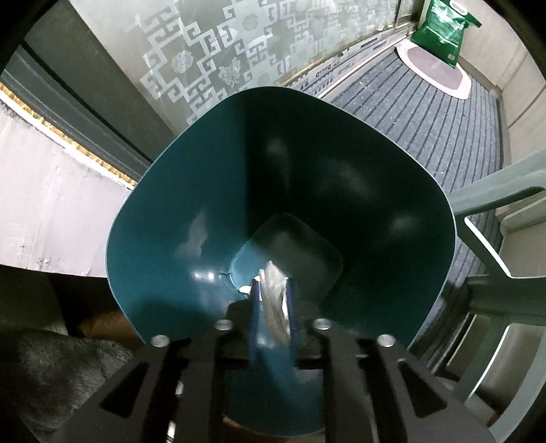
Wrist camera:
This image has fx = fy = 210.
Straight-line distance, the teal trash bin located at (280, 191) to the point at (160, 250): 19.8 centimeters.
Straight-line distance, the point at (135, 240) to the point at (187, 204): 6.8 centimeters.
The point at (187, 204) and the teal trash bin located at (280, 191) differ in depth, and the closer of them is the point at (187, 204).
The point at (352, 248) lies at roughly 31.9 centimeters from the camera.
